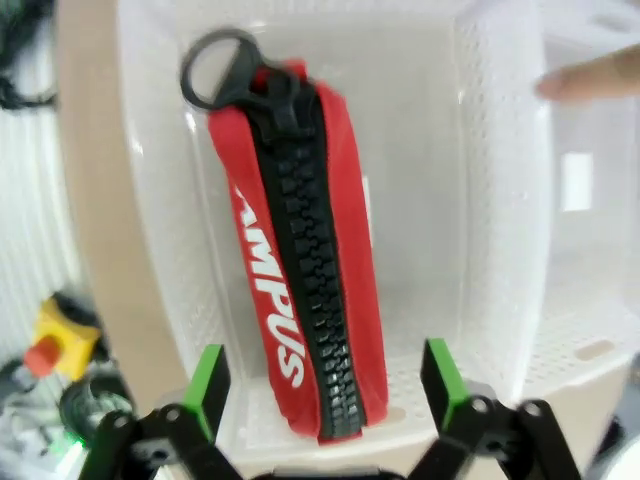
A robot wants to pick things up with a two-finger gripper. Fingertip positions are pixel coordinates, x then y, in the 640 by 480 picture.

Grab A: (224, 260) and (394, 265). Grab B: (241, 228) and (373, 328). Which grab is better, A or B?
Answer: A

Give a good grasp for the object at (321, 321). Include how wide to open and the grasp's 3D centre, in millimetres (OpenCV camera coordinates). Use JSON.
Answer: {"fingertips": [[225, 265], [388, 224]], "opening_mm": 83, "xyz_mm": [-7, -1, 177]}

